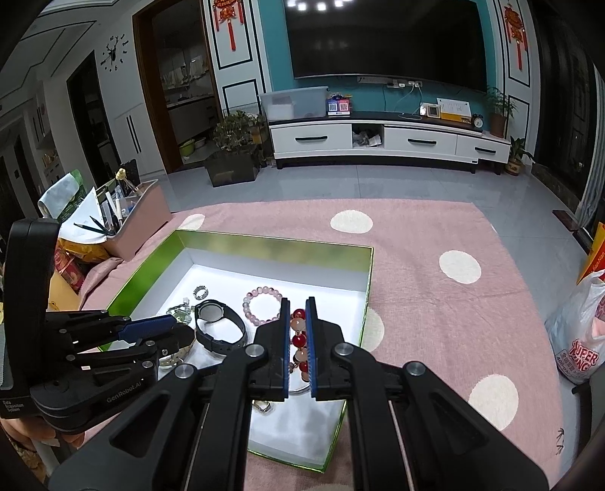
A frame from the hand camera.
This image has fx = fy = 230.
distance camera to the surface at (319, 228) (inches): 15.3
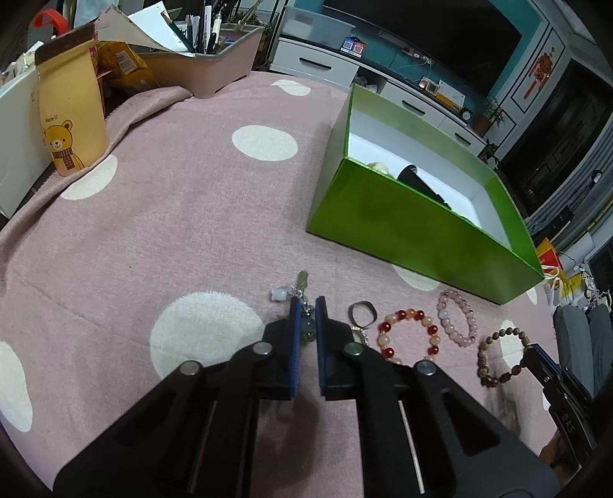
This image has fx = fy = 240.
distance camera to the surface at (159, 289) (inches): 4.8
